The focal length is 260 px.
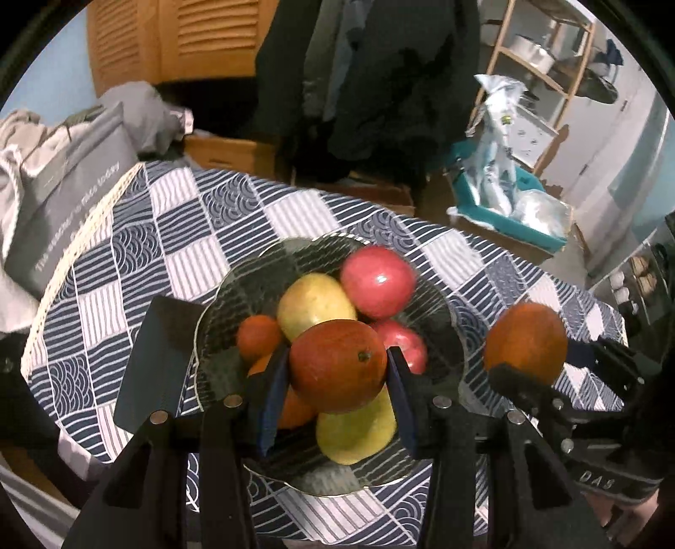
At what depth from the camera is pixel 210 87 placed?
0.55m

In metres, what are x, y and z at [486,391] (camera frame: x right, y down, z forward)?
(0.161, 0.113, 0.224)

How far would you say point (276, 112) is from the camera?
447mm

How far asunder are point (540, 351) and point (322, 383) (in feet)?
0.38

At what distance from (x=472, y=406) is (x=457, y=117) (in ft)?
1.74

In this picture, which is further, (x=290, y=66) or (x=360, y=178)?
(x=360, y=178)

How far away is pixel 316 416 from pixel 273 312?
0.12 meters

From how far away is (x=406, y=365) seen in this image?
9.7cm

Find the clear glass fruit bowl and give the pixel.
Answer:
[219,303]

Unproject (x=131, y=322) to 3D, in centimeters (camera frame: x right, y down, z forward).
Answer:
(-23.0, 4.2, 22.3)

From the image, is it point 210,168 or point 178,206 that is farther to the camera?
point 210,168

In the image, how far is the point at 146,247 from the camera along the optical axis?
26.7 centimetres

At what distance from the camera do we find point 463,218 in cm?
46.9

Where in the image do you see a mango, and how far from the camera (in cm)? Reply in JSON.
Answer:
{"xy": [338, 365], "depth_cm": 9.5}

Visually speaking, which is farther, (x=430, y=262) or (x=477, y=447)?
(x=430, y=262)

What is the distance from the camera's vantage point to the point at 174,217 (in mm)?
291

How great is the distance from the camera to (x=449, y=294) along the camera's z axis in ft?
0.95

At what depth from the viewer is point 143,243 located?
26.7 cm

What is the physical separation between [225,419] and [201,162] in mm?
857

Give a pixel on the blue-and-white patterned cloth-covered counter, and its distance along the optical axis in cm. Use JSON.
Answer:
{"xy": [126, 253], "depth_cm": 25.3}
